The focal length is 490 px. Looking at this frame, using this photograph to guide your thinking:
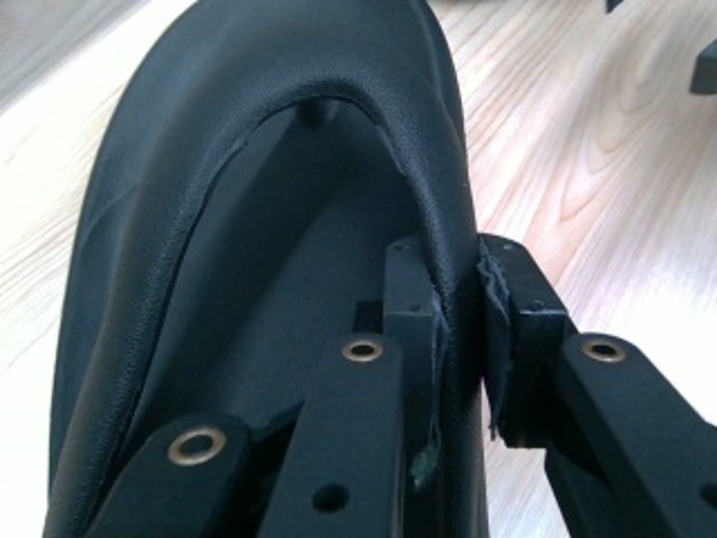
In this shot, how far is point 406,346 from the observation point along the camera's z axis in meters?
0.08

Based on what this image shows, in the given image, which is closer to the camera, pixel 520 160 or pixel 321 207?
pixel 321 207

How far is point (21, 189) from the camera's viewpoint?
6.93 inches

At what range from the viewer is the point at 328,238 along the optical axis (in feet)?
0.43

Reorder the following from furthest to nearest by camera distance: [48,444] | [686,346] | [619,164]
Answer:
[619,164], [686,346], [48,444]

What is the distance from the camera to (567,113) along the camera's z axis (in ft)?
0.74

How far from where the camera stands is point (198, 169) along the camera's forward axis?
0.10m

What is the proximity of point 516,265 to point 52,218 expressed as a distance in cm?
15.9

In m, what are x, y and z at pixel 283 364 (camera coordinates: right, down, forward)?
(-0.019, 0.024, 0.127)

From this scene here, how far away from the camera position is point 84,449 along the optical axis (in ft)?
0.32

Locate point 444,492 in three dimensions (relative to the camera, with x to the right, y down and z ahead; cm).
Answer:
(1.5, 3.9, 8.4)

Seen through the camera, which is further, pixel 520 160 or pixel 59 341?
pixel 520 160

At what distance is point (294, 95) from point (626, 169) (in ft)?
0.61

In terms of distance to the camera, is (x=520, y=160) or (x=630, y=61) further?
(x=630, y=61)

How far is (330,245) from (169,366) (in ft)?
0.17

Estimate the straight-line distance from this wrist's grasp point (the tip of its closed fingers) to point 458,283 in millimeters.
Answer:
23

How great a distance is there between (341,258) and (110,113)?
120 millimetres

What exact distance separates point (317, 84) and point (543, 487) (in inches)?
6.04

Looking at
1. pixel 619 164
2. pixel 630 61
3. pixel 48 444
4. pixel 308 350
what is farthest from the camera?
pixel 630 61

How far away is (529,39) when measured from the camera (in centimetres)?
23.6

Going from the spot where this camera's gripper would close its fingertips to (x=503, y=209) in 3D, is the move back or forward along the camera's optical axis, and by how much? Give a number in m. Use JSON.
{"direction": "forward", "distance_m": 0.092}

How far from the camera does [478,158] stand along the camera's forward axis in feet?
0.68

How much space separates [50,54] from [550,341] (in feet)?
0.69

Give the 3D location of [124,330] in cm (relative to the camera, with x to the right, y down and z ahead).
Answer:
(-4.4, 1.2, 9.7)

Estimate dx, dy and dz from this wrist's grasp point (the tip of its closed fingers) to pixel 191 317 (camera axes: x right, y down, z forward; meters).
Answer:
(-0.064, 0.011, 0.024)

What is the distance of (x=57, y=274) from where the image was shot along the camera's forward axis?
16.8cm

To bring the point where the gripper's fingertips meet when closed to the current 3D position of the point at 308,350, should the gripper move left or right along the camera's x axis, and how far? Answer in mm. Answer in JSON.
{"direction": "left", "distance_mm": 33}
